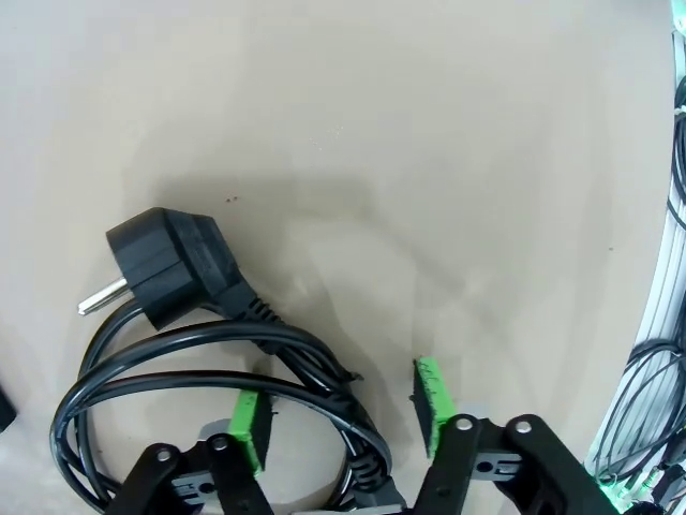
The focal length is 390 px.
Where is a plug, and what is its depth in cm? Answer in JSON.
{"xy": [175, 258], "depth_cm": 11.0}
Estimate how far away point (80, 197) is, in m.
0.13
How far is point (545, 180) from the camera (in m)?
0.15
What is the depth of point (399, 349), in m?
0.16
